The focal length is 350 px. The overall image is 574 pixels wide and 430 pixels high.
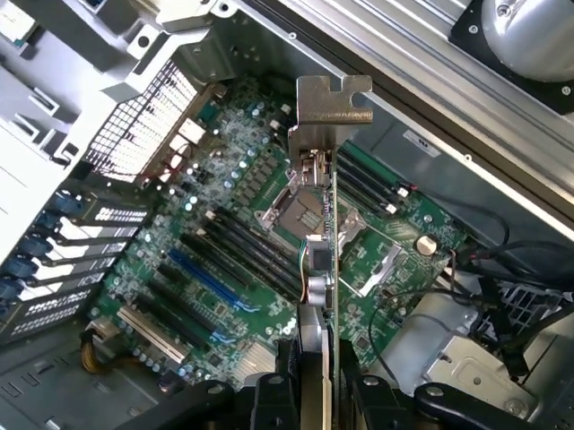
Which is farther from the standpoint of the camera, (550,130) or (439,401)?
(550,130)

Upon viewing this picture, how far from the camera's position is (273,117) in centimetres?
37.8

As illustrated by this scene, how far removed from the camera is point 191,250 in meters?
0.38

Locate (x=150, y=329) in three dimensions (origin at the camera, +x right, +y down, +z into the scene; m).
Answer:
(-0.144, 0.116, 0.371)

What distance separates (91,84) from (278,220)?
10.87 inches

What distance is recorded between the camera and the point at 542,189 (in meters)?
0.22

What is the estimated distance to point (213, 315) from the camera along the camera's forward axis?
0.38 m

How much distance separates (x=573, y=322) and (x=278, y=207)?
0.893 feet

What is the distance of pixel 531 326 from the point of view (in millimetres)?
279

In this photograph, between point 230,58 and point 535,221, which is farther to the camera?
point 230,58

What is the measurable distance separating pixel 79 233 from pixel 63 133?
0.524ft

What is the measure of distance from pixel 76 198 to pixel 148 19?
25.8 centimetres

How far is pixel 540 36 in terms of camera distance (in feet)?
1.10

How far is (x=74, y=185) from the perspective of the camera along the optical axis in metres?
0.28

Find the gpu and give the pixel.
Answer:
[319, 270]

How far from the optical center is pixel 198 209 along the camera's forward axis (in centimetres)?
38.3

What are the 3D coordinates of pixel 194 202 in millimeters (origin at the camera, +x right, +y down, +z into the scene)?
(-98, -17, 376)

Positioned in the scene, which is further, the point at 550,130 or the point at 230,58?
the point at 550,130
